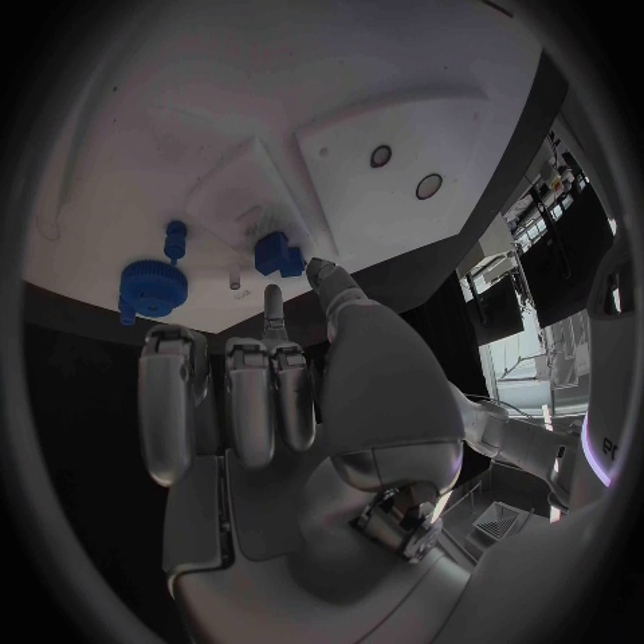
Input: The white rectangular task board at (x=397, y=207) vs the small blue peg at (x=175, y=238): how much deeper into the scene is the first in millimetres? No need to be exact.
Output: Approximately 36 mm
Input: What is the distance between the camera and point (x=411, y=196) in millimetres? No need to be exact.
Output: Approximately 115 mm
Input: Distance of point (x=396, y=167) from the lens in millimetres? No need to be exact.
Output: Approximately 90 mm
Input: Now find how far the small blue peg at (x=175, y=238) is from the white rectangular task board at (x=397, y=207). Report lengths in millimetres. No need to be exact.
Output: Approximately 160 mm
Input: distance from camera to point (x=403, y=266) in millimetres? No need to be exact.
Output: Approximately 251 mm
